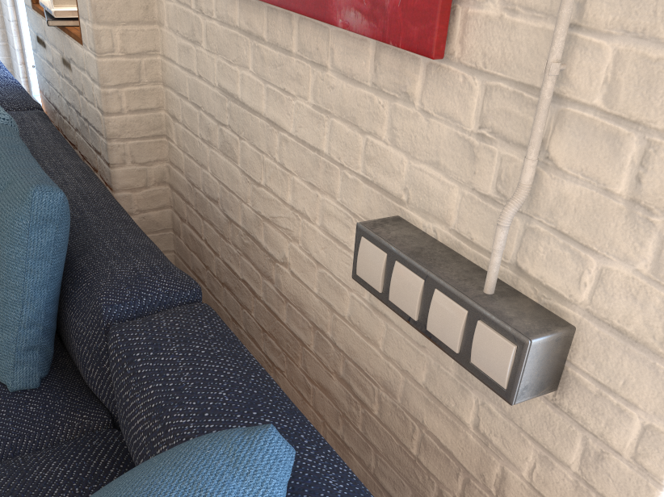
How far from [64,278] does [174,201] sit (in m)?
0.76

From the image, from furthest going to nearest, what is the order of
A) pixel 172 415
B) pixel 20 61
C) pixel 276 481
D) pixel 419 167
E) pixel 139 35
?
pixel 20 61
pixel 139 35
pixel 419 167
pixel 172 415
pixel 276 481

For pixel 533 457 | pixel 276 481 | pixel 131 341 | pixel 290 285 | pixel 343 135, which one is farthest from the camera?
pixel 290 285

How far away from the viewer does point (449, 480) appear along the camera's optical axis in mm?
1175

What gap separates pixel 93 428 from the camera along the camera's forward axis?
4.55 ft

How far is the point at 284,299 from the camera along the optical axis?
5.41 feet

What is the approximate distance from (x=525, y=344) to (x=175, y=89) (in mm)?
1455

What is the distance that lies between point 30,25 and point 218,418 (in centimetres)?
221

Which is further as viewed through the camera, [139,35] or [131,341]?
[139,35]

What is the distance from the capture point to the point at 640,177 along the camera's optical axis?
0.80 m

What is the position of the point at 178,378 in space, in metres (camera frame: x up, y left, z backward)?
(-0.21, 0.25, -1.12)

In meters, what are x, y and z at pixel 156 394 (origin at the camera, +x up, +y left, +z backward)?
(-0.23, 0.28, -1.11)

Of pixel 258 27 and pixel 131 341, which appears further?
pixel 258 27

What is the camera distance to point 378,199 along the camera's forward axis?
1249 mm

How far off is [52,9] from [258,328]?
1184mm

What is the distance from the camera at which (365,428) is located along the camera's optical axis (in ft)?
4.62

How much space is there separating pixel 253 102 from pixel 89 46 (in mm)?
698

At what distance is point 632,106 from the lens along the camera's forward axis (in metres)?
0.80

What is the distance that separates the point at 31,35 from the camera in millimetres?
2781

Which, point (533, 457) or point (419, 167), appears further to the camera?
point (419, 167)

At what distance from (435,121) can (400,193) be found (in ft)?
0.47

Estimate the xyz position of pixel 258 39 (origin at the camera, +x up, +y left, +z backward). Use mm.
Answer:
(414, 151, -1553)

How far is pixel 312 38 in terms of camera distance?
53.6 inches
